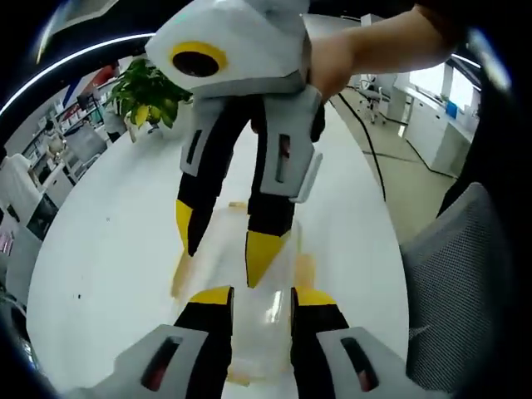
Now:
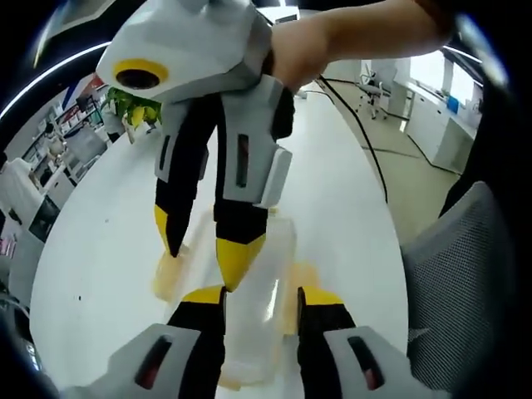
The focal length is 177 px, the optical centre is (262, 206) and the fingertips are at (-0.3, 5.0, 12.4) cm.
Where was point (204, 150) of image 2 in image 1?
[231, 149]
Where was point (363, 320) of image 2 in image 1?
[357, 320]
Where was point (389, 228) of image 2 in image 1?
[388, 228]
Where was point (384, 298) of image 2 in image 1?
[382, 297]
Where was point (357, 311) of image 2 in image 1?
[354, 310]
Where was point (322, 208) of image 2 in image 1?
[325, 209]
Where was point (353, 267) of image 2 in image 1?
[354, 266]
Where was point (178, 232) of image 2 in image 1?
[199, 228]
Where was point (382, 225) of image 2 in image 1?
[382, 226]
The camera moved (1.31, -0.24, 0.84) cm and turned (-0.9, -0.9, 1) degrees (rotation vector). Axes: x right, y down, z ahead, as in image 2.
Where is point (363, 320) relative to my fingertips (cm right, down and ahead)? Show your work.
In image 1: (357, 320)
Lens distortion: too large to triangulate
Estimated depth ≈ 15.6 cm
Right of the camera ≈ 12.4 cm
Down from the camera ≈ 14.0 cm
From the fingertips = (right, down, depth) - fingertips = (12.4, 14.0, 15.6) - (-0.3, 5.0, 12.4) = (12.7, 9.0, 3.2) cm
If I closed now, would that point be between the fingertips? no
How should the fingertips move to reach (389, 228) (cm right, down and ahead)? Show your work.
In image 1: (388, 228)
Lens distortion: too large to triangulate
Estimated depth ≈ 23.1 cm
Right of the camera ≈ 20.6 cm
Down from the camera ≈ 3.6 cm
From the fingertips = (right, down, depth) - fingertips = (20.6, 3.6, 23.1) - (-0.3, 5.0, 12.4) = (20.9, -1.4, 10.7) cm
If I closed now, would that point be between the fingertips? no
